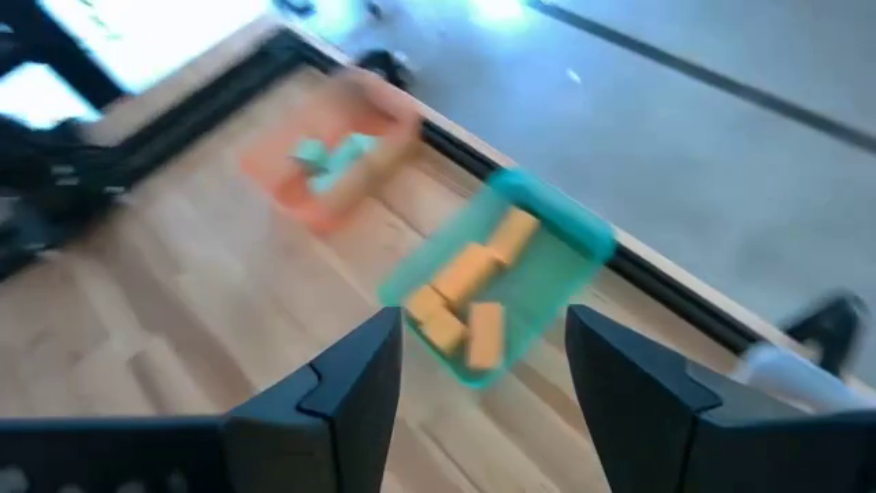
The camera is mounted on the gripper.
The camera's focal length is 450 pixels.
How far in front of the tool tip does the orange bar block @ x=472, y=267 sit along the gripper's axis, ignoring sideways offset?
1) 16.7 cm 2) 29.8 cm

2

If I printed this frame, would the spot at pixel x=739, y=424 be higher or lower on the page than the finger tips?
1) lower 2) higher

1

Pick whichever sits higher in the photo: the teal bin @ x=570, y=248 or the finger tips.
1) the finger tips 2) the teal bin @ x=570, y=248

2

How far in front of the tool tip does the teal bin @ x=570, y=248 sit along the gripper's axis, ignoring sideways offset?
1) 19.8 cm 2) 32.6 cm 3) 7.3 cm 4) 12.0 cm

2

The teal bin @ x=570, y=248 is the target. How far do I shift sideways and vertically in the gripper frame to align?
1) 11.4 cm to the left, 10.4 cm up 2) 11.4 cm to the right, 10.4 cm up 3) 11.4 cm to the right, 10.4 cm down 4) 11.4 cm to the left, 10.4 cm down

3

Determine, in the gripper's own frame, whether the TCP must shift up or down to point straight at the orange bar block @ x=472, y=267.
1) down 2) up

1

